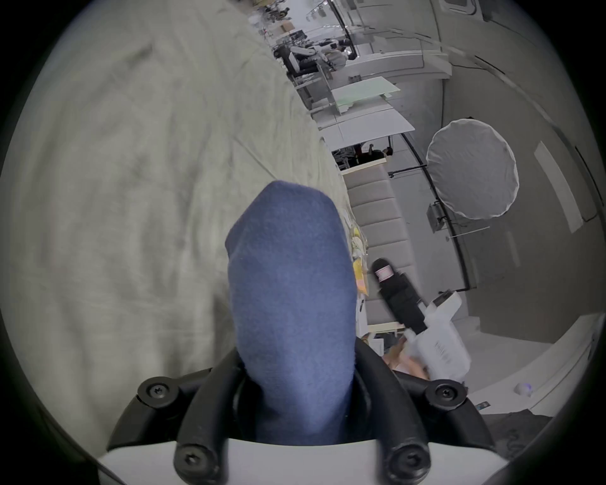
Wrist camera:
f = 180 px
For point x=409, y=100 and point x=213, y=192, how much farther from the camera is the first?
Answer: Point x=409, y=100 is farther from the camera than point x=213, y=192 by 433 cm.
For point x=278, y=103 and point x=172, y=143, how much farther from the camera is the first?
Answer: Point x=278, y=103 is farther from the camera than point x=172, y=143 by 26 cm.
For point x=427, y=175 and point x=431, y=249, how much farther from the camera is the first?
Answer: Point x=427, y=175 is farther from the camera than point x=431, y=249 by 97 cm.
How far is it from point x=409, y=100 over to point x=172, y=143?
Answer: The distance separating point x=409, y=100 and point x=172, y=143 is roughly 792 cm.
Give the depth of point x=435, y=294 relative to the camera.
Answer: The image puts point x=435, y=294 at a depth of 494 cm.
